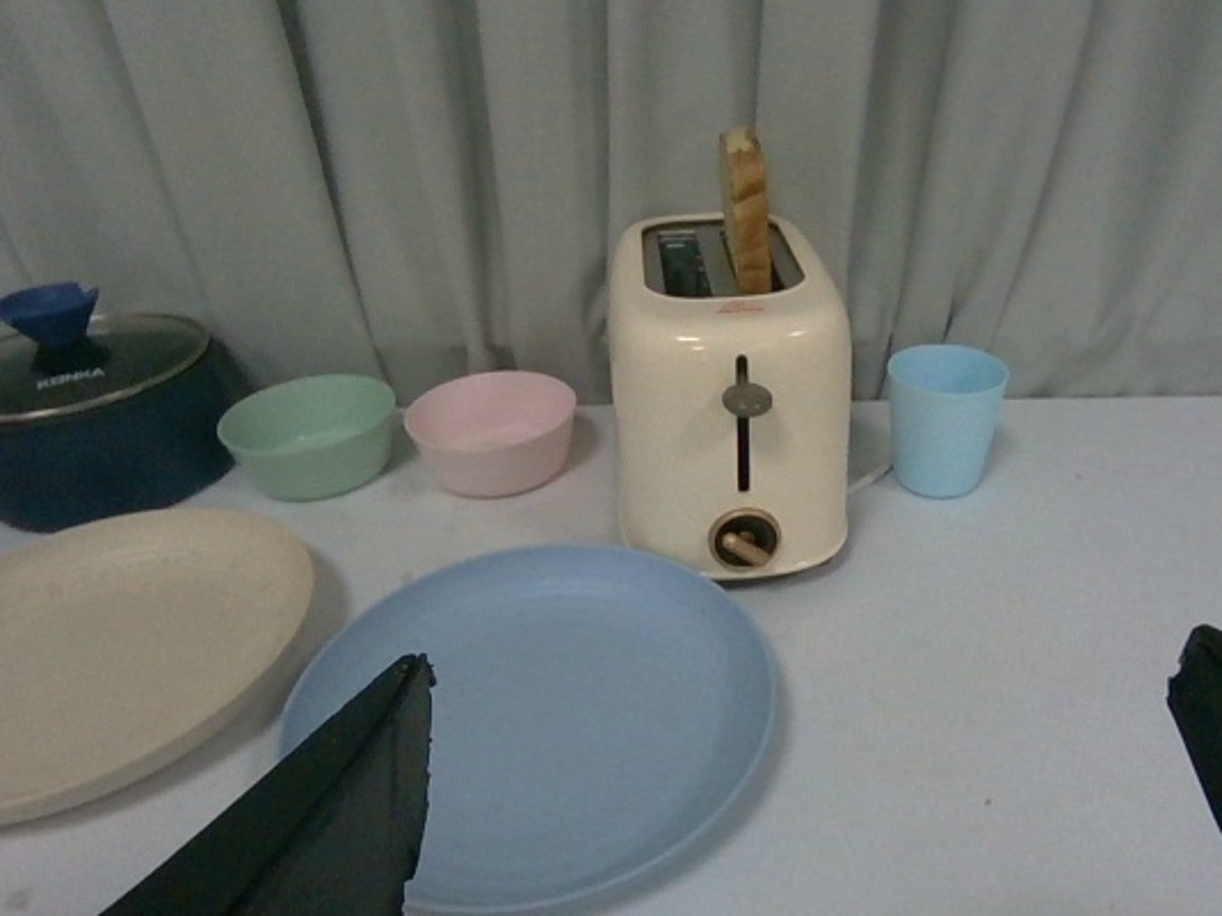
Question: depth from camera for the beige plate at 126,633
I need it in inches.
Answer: 20in.

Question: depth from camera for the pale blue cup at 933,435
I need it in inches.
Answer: 23in.

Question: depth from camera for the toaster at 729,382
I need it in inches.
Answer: 18in.

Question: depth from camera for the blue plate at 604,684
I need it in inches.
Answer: 18in.

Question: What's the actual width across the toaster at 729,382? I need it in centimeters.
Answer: 13cm.

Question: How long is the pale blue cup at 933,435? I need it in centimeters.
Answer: 10cm.

